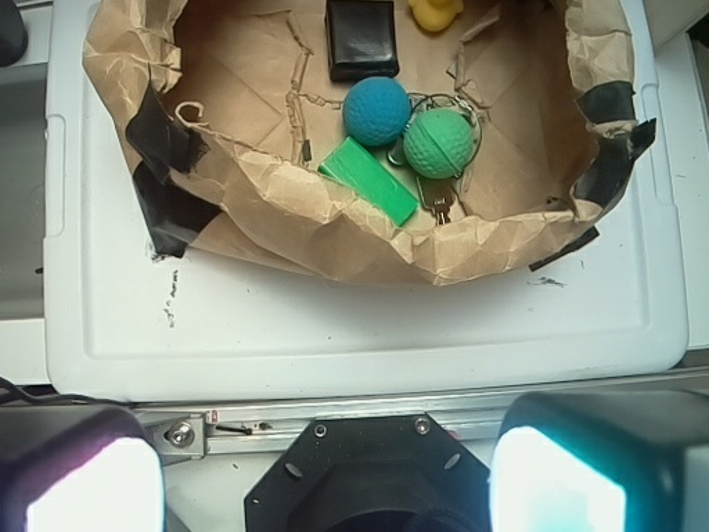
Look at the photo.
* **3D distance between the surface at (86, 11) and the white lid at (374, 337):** 32.4 centimeters
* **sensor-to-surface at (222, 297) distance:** 29.8 centimeters
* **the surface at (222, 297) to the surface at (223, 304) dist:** 0.5 centimeters
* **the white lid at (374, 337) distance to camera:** 30.0 centimeters
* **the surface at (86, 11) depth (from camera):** 32.0 centimeters
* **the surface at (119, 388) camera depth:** 28.8 centimeters
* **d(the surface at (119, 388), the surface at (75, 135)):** 18.3 centimeters
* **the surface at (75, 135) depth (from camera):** 30.7 centimeters
